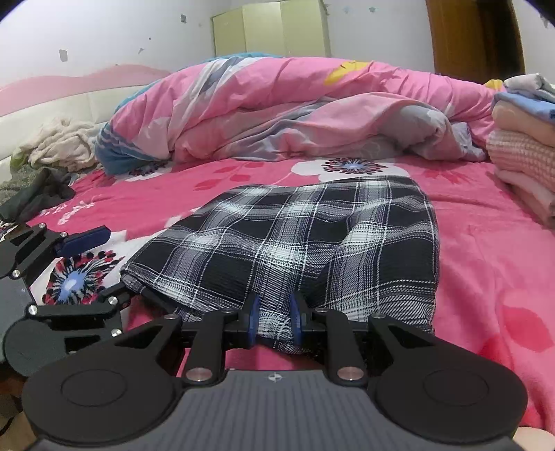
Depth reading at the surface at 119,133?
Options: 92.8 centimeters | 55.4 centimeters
55.4 centimeters

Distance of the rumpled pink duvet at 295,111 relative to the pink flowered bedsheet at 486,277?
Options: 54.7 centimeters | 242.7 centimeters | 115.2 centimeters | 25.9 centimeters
54.7 centimeters

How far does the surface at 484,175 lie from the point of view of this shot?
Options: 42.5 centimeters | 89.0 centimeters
42.5 centimeters

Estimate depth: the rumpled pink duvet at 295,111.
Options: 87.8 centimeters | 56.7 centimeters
56.7 centimeters

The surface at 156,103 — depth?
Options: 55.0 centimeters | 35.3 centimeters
55.0 centimeters

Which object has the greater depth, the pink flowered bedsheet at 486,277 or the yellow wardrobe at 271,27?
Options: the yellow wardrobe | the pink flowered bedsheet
the yellow wardrobe

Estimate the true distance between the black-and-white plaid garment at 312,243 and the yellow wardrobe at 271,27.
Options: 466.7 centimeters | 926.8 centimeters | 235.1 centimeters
235.1 centimeters

